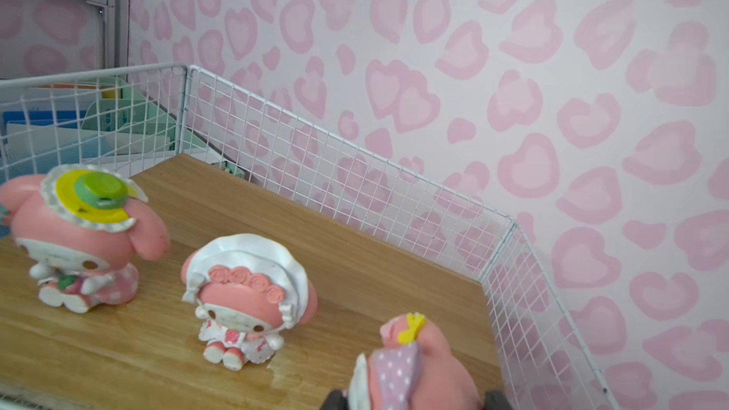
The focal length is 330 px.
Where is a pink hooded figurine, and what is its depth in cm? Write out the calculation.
Position in the image: (80, 219)
Edge pixels: (51, 171), (125, 302)
Size in pixels = sqrt((125 - 51)**2 + (302 - 171)**2) = 150 px
True size ~ 6.2 cm
Distance from the camera = focal length * true size / size in pixels = 330 * 6.2 / 150 = 13.6 cm
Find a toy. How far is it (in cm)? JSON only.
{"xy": [250, 290], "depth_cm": 13.9}
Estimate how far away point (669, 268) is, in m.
0.36
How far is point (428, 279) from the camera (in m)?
0.29
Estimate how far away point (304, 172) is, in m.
0.55
